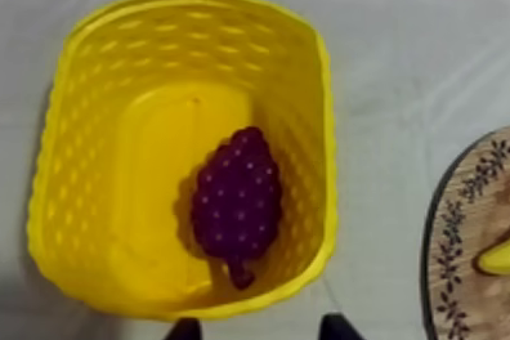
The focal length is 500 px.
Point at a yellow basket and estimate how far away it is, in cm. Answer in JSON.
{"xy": [192, 65], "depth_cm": 42.1}
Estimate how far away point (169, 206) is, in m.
0.411
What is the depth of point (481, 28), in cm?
48.4
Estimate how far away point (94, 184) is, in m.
0.381
